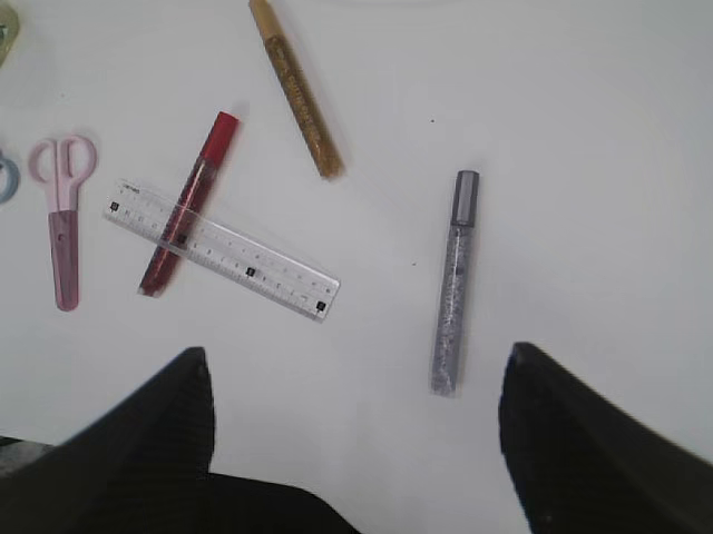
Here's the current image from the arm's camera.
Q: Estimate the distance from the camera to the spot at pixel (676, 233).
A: 0.296 m.
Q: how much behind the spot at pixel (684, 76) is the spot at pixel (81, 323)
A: 0.075 m.
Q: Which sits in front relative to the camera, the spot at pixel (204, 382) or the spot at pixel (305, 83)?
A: The spot at pixel (204, 382).
